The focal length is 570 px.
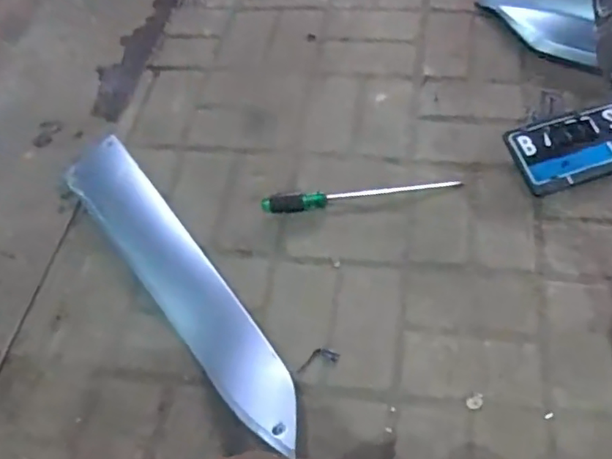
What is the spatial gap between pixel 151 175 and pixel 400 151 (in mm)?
458

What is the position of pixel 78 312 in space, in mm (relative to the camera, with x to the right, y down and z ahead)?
(-352, 131, 950)

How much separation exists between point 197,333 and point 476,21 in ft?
2.795

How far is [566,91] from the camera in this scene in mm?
1054

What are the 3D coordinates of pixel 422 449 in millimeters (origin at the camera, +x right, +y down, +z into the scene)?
(158, 300, 761)

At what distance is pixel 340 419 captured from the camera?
0.787m

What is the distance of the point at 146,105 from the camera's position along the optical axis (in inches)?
47.95

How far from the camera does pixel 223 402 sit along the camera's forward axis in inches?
31.65

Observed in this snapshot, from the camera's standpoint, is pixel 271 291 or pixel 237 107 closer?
pixel 271 291

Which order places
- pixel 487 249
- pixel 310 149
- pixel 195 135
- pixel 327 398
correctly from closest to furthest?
pixel 327 398
pixel 487 249
pixel 310 149
pixel 195 135

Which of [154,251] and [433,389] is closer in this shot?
[433,389]

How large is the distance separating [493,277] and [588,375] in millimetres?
205

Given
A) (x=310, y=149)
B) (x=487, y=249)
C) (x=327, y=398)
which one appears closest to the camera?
(x=327, y=398)

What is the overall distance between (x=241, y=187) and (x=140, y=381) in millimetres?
365

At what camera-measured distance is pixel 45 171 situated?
110.9 centimetres

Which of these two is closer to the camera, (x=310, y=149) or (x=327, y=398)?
(x=327, y=398)

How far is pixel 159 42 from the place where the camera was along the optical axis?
4.401 feet

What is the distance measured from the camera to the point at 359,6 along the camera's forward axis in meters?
1.285

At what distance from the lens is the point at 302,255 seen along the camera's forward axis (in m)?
0.947

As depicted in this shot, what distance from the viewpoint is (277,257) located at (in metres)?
0.953

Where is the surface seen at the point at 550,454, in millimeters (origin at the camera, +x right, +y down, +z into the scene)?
(323, 298, 719)

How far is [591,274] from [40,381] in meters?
0.851

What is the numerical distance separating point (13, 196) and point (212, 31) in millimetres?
556
